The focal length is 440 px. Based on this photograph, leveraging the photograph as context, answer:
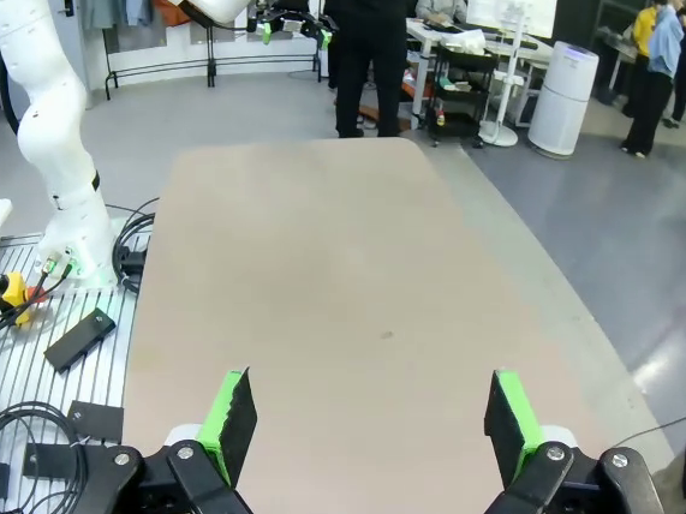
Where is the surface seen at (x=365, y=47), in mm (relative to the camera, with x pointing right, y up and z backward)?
(116, 1086, -2076)

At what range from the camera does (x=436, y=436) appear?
1.580 ft

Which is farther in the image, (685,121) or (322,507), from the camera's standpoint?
(685,121)

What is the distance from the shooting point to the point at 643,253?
7.482 ft

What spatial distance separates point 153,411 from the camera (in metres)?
0.478

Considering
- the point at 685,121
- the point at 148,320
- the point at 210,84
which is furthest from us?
the point at 685,121

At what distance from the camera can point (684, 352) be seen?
169.1 centimetres

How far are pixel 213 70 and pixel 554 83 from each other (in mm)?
3021

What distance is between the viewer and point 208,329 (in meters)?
0.582

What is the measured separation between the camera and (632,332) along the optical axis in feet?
5.894

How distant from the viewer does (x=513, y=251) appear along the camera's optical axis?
86.16 inches

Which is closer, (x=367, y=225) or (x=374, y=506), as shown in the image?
(x=374, y=506)

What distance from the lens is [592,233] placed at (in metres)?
2.385

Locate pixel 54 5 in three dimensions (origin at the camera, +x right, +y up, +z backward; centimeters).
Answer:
(-248.6, 215.7, -268.8)

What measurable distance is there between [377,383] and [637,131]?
4.158 meters

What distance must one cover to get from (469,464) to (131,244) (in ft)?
2.648

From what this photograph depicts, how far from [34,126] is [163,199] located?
0.306m

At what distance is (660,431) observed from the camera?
1.369 meters

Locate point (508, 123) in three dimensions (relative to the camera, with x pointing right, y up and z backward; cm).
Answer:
(143.4, 116.1, -346.4)

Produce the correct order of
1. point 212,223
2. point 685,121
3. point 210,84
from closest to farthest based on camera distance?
1. point 212,223
2. point 210,84
3. point 685,121

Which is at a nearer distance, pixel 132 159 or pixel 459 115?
pixel 132 159

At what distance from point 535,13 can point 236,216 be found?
3048 millimetres

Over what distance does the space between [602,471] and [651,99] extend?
4351 mm
